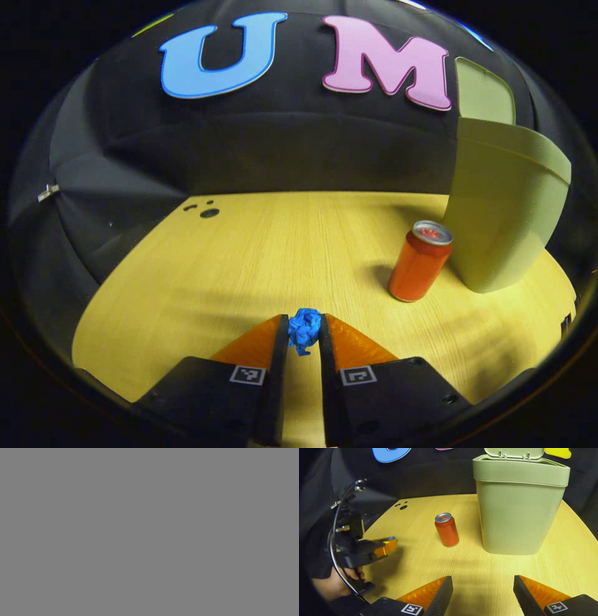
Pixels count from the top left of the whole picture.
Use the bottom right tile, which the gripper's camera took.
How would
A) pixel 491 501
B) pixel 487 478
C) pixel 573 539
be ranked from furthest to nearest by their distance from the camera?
pixel 573 539 → pixel 491 501 → pixel 487 478

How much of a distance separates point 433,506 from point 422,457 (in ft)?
1.011

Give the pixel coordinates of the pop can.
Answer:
[447, 529]

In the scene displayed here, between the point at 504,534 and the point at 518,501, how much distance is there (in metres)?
0.104

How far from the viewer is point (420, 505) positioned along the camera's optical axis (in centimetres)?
73.7

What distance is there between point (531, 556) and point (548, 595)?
0.891 ft

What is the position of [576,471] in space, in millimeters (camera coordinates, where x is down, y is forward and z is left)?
(-357, 300, -615)

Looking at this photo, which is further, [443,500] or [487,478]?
[443,500]

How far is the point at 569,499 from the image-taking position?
0.451m

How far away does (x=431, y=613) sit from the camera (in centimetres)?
7.7

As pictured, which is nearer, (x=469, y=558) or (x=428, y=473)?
(x=469, y=558)

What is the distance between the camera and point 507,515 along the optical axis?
23.8cm

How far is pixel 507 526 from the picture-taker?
0.845 ft

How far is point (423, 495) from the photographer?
767 millimetres

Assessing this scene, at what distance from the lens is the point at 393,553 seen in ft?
1.508

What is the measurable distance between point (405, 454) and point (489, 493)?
1.847 ft

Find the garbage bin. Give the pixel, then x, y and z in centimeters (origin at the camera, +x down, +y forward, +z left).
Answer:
(517, 511), at (-4.7, 22.1, -13.7)

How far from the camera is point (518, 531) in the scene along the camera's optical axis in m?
0.257

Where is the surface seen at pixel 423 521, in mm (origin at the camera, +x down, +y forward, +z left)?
(-52, 583, 121)
